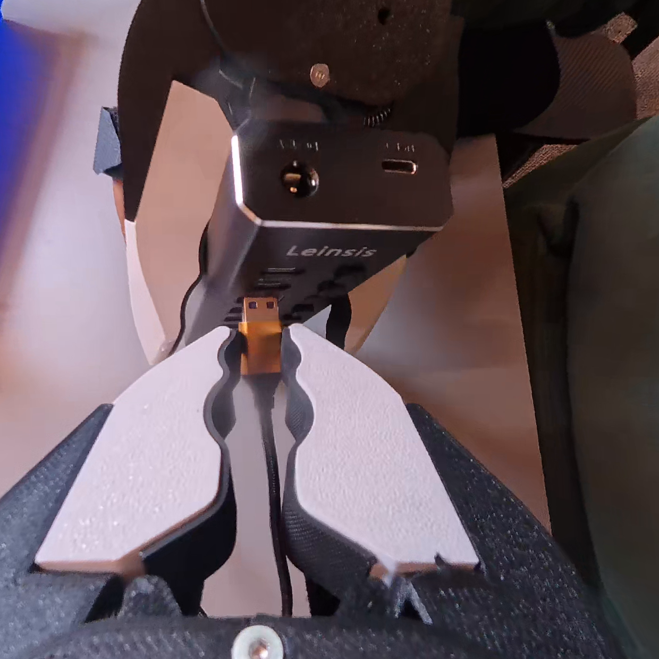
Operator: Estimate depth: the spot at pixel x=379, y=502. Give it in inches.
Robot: approx. 2.9 inches
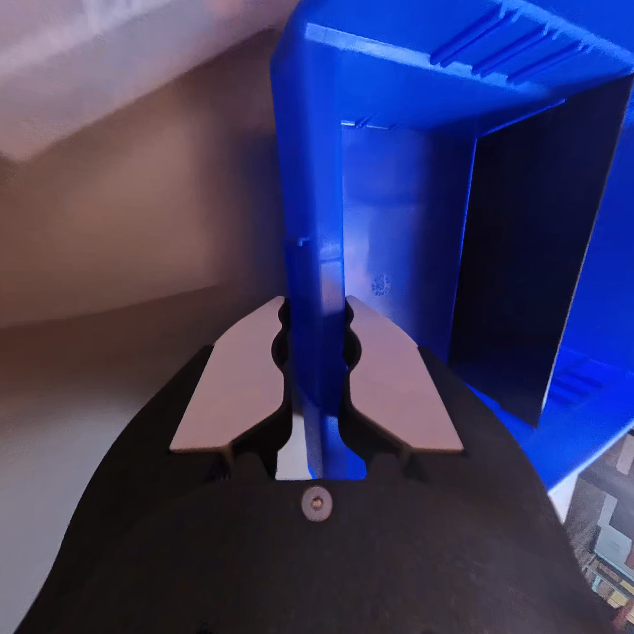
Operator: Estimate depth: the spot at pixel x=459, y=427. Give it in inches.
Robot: approx. 2.6 inches
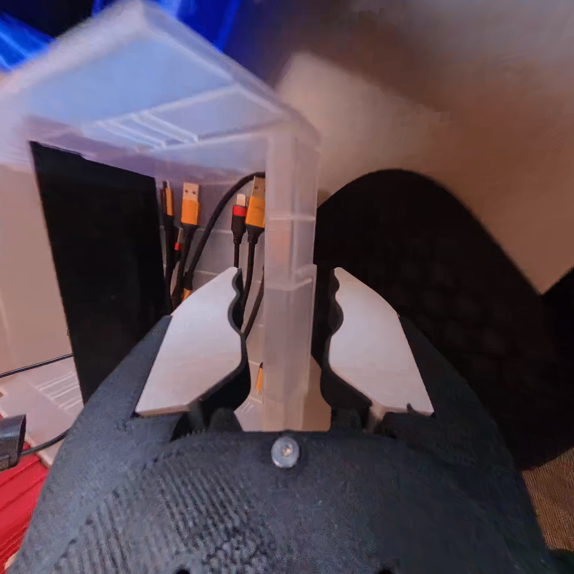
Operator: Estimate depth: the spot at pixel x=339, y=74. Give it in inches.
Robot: approx. 5.7 inches
